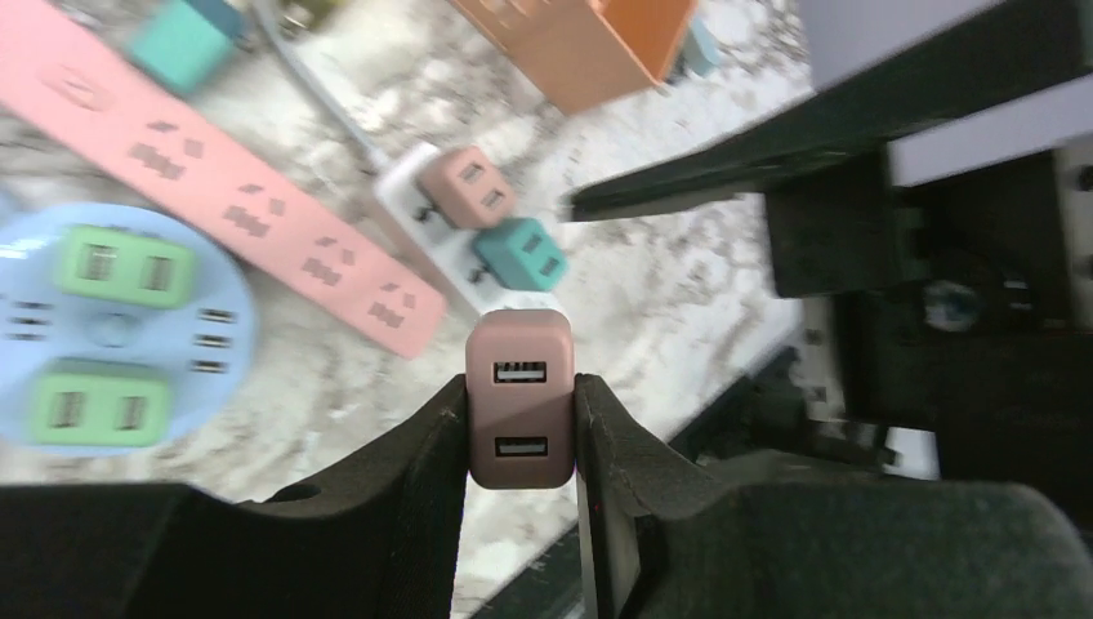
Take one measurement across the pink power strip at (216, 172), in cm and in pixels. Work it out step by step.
Actual span ≈ 4.3 cm
Edges: (184, 219), (237, 143)
Span in pixels = sqrt((237 - 184)^2 + (219 - 143)^2) = 93 px
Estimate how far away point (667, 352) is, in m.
0.503
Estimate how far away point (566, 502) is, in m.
0.439
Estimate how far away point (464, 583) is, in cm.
38.5
